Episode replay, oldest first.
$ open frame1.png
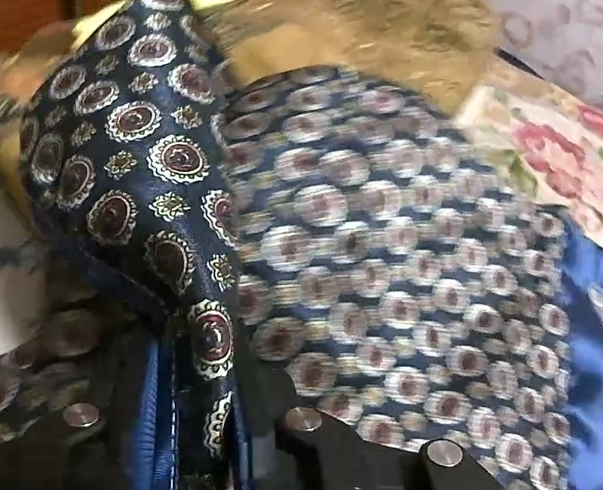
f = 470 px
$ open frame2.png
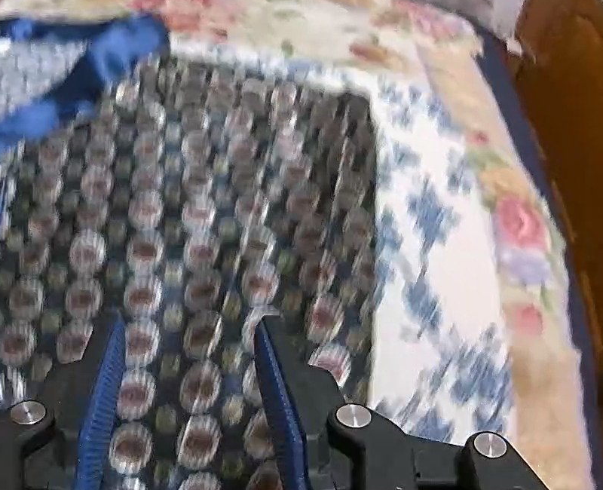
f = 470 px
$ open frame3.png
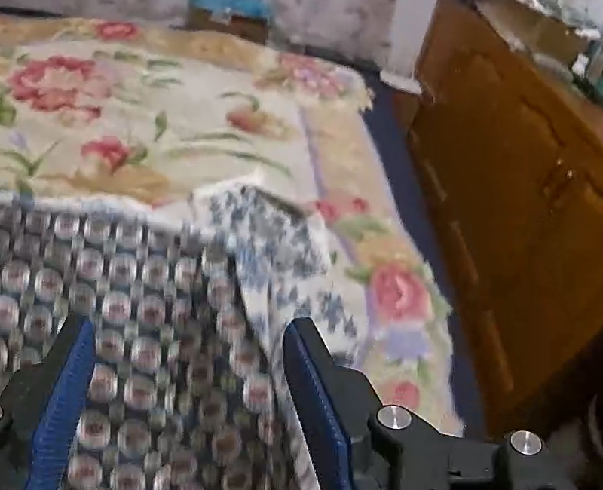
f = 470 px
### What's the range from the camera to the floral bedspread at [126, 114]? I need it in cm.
86.7cm

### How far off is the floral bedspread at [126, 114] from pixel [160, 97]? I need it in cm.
11.5cm

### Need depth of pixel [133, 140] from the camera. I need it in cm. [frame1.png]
10.1cm

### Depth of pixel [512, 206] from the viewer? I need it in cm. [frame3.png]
127.4cm

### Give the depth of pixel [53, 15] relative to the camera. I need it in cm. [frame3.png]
112.0cm

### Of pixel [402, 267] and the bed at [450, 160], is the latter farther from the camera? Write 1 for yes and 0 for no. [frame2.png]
1

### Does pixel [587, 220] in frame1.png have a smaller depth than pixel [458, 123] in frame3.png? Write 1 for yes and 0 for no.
1

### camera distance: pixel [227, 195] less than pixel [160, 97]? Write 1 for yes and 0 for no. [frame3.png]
1

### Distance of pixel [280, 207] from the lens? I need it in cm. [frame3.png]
73.9cm

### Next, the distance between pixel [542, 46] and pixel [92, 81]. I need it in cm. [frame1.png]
197.6cm

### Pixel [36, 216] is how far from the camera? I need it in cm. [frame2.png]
18.0cm

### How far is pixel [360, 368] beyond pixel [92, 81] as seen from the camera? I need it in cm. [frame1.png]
6.0cm

